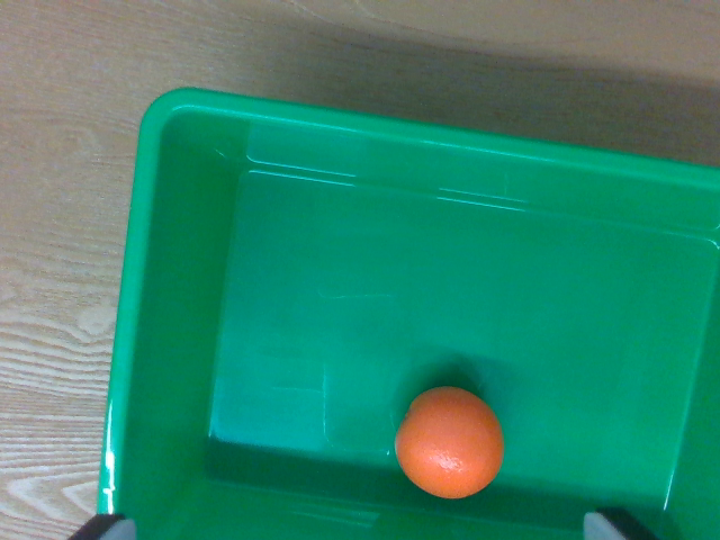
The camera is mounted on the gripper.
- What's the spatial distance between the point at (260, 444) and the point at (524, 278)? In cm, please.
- 22 cm
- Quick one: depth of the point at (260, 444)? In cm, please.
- 50 cm
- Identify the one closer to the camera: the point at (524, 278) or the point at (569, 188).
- the point at (569, 188)
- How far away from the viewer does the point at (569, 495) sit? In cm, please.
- 51 cm
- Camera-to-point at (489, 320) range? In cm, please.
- 49 cm
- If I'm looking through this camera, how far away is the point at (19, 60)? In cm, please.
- 46 cm
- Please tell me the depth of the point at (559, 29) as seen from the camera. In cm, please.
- 46 cm
